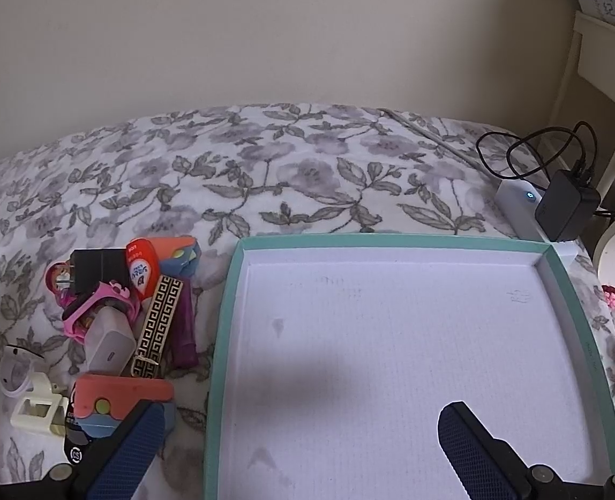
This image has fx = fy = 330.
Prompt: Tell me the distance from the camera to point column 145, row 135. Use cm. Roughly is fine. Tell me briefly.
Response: Somewhere near 47 cm.

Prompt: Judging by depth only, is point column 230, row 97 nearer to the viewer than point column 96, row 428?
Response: Nope

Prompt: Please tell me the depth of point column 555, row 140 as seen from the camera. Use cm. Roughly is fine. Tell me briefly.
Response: Approximately 46 cm.

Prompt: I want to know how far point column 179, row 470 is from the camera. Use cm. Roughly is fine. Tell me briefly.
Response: 16 cm.

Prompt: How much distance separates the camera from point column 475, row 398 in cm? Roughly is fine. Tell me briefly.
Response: About 19 cm from the camera.

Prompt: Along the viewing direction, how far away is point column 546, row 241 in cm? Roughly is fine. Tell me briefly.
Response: Depth: 26 cm.

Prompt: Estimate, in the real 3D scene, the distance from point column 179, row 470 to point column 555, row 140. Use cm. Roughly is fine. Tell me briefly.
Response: Somewhere around 71 cm.

